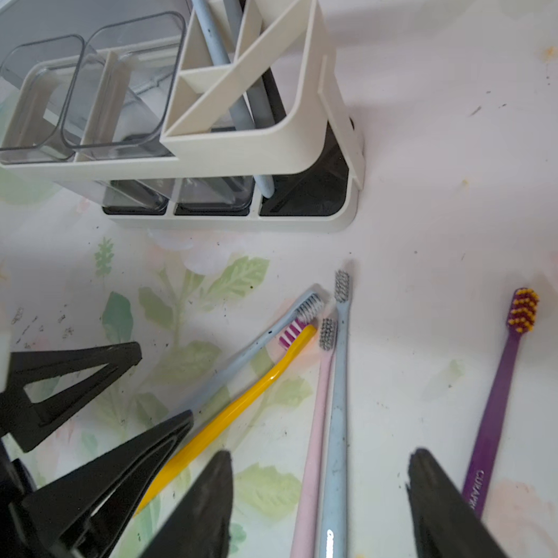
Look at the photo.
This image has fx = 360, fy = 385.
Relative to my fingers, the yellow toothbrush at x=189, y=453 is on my left.
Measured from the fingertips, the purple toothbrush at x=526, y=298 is one hundred fifty-eight millimetres away.
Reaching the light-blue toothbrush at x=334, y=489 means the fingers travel eight millimetres right, one hundred twenty millimetres down and seventy-one millimetres forward.
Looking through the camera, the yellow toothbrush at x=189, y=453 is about two hundred forty-four millimetres away.
